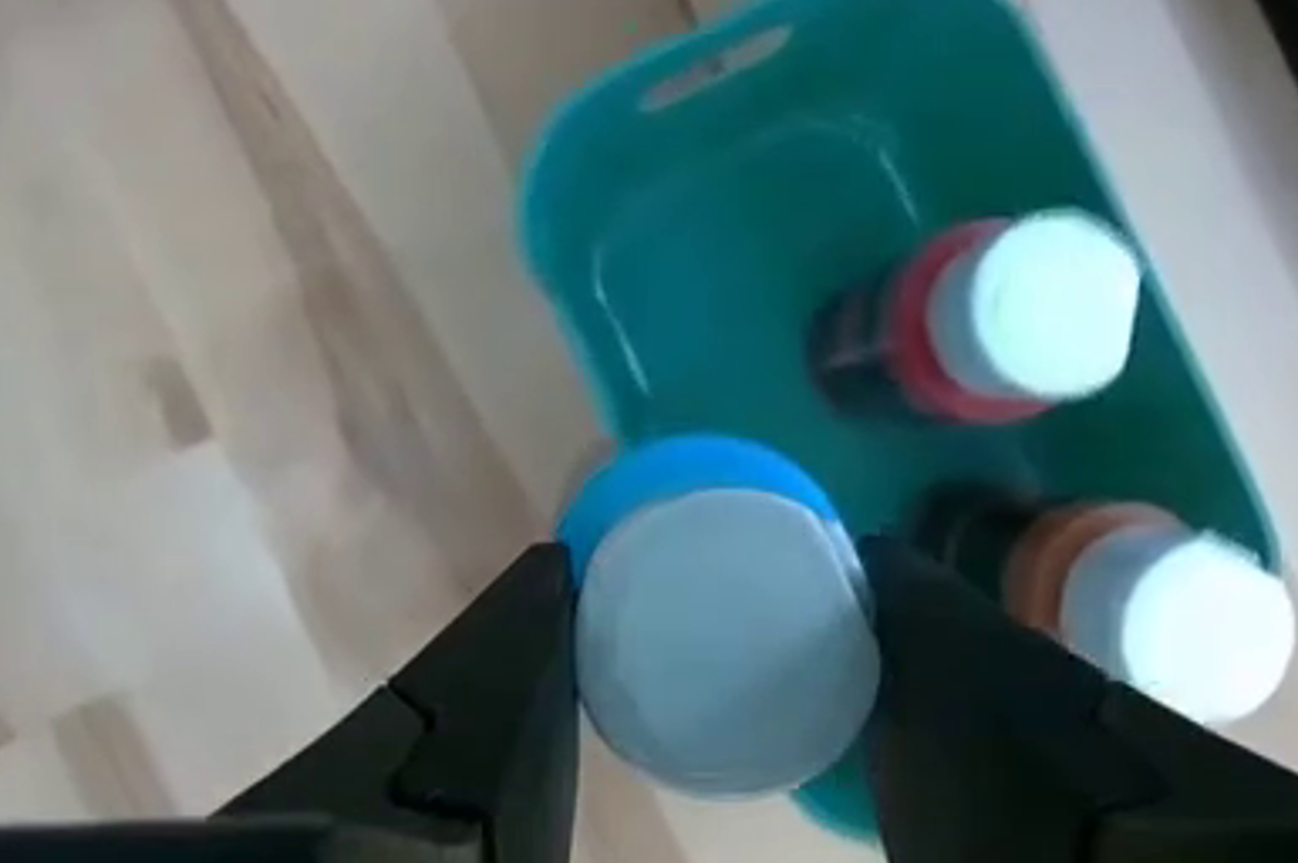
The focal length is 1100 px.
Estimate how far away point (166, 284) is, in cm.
25.4
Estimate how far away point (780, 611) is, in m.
0.093
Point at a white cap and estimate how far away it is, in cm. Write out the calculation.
Position in the image: (723, 625)
Edge pixels: (728, 490), (728, 793)
Apparent size = 793 - 490 = 303 px
Physical size ~ 2.6 cm
Distance from the camera = focal length * physical size / apparent size = 1100 * 2.6 / 303 = 9.4 cm
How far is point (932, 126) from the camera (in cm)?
24.3
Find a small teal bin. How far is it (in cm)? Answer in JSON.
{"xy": [844, 123], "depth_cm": 25.9}
